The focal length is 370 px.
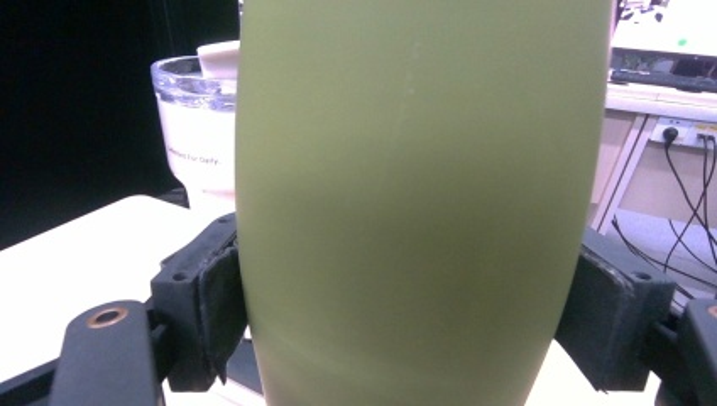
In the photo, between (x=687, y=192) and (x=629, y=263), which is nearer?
(x=629, y=263)

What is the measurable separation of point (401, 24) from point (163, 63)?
22.1 centimetres

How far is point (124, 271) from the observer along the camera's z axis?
17.09 inches

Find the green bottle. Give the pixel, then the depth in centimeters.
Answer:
(423, 203), 5.2 centimeters

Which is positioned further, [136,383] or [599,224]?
[599,224]

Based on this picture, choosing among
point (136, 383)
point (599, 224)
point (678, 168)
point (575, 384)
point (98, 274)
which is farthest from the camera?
point (599, 224)

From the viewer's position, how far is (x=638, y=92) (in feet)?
3.98

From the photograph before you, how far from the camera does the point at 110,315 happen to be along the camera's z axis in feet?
0.21

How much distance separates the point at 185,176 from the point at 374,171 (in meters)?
0.21

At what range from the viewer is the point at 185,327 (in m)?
0.07

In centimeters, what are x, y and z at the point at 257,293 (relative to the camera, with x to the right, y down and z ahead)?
(-1.9, 1.7, 7.0)

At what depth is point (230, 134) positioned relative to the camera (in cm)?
20.7

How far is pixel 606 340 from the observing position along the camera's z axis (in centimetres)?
7.1

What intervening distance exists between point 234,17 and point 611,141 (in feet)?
4.63

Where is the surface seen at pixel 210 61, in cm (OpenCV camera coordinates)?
(-7.7, -7.4, 19.2)

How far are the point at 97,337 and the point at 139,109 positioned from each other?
1.38 meters

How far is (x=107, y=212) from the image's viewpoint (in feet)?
1.80

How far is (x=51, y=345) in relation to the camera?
1.105 ft
